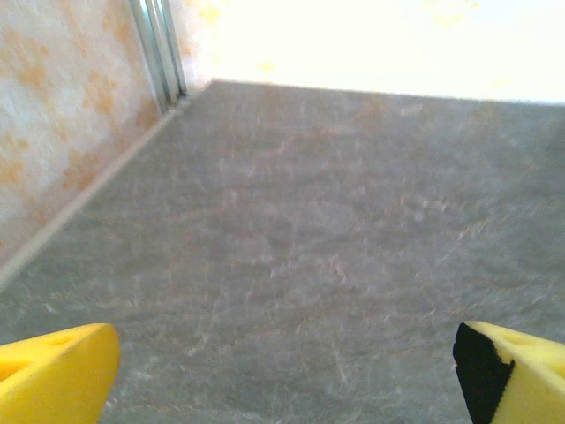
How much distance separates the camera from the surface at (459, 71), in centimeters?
40.9 cm.

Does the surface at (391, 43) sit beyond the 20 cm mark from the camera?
Yes.

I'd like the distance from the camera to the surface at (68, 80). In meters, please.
0.352 m.

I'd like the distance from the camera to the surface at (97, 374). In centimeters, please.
8.8 cm.

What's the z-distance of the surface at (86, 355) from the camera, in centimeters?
8.4 cm.

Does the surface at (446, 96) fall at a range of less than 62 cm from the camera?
Yes.

